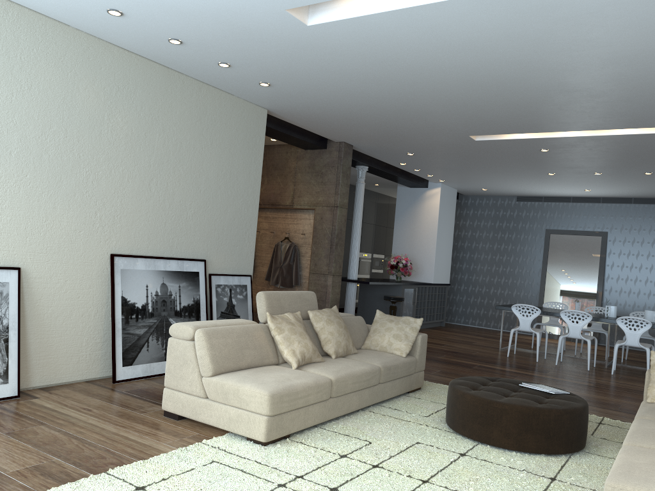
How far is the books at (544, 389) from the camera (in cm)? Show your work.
Edges: (522, 382), (569, 394)
Physical size ≈ 39.5 cm
Apparent size = √((569 - 522)² + (394 - 382)²) = 49 px
Focal length ≈ 570 px
Depth = focal length · physical size / apparent size = 570 · 39.5 / 49 = 459.5 cm
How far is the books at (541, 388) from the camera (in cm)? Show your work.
Edges: (522, 383), (569, 394)
Physical size ≈ 39.2 cm
Apparent size = √((569 - 522)² + (394 - 383)²) = 48 px
Depth = focal length · physical size / apparent size = 570 · 39.2 / 48 = 465.5 cm
